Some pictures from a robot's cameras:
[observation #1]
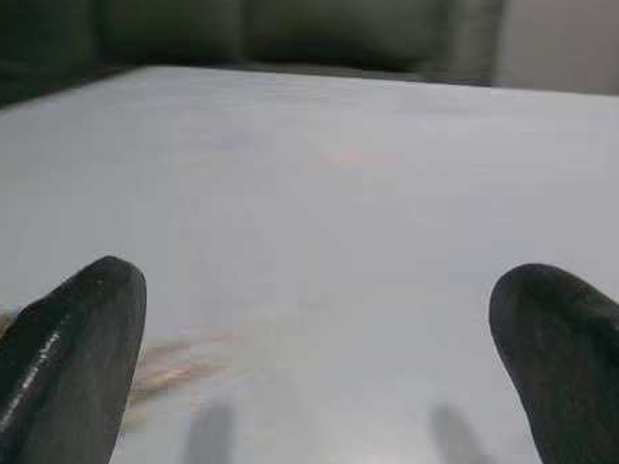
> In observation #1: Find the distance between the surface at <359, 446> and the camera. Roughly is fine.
172 mm
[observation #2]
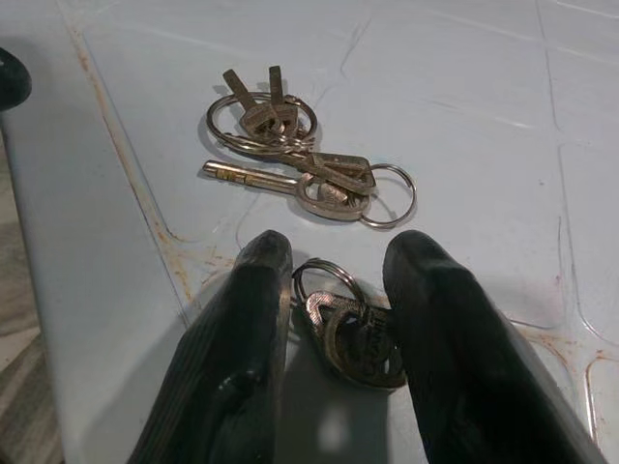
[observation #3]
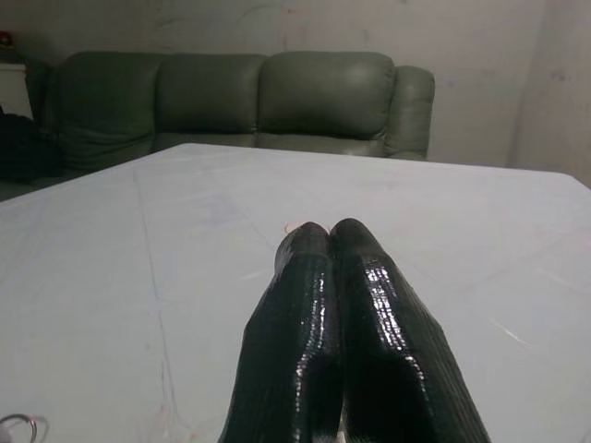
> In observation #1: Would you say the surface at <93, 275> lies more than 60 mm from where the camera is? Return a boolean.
true
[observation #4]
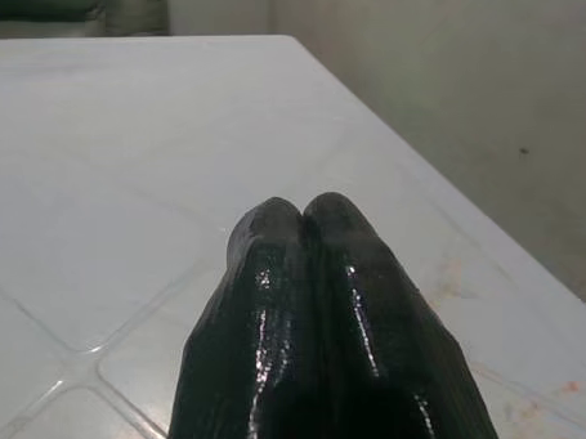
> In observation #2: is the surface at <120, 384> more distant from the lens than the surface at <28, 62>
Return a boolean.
false
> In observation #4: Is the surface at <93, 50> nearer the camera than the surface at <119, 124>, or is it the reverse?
the surface at <119, 124>
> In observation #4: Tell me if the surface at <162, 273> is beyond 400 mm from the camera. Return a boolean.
false
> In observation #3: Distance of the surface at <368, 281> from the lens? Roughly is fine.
68 mm
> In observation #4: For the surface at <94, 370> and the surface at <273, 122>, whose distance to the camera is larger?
the surface at <273, 122>
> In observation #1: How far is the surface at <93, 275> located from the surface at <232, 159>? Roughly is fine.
366 mm
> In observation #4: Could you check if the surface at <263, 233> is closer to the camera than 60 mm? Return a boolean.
false
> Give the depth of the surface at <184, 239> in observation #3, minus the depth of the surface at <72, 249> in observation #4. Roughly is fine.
107 mm
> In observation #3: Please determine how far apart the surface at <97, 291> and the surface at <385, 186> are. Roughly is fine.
405 mm
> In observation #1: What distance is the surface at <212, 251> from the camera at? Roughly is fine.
292 mm
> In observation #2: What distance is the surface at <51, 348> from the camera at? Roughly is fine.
90 mm
